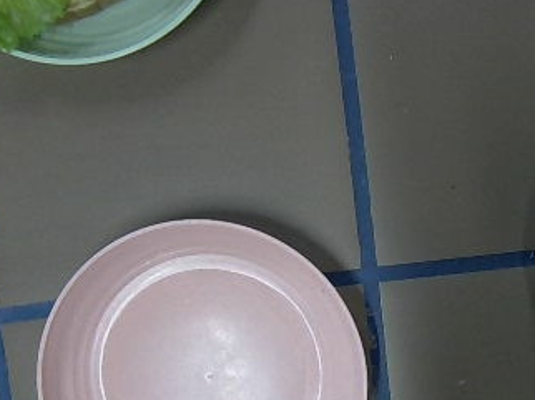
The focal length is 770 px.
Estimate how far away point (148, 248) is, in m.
0.470
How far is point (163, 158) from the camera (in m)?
0.479
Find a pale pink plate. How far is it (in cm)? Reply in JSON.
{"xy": [201, 364], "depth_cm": 49.0}
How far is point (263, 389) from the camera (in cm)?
49.1
